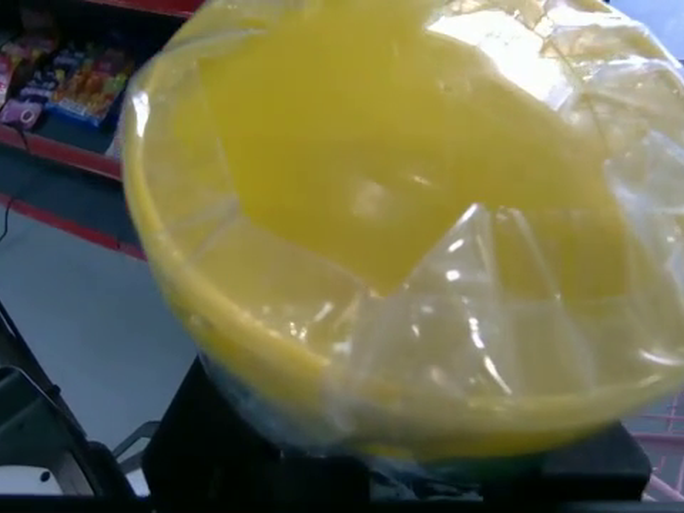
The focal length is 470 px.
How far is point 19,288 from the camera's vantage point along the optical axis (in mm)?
1359

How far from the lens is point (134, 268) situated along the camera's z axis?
4.370 feet

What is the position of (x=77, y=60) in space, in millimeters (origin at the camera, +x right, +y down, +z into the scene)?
(-572, -424, 989)

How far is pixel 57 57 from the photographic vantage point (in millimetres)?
1018

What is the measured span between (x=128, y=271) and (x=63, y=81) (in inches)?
21.81

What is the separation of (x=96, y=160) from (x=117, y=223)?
1.490 feet

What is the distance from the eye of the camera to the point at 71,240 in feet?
4.58

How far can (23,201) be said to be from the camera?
1.40 meters

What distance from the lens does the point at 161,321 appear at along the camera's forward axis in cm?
126.4

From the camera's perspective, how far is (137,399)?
1.19m

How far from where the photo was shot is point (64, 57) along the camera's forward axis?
101.0 centimetres

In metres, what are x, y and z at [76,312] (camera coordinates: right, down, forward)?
(-0.756, 0.160, 1.304)

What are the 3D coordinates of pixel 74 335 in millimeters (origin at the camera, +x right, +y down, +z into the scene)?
(-745, 221, 1278)

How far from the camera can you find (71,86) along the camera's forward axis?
941 millimetres
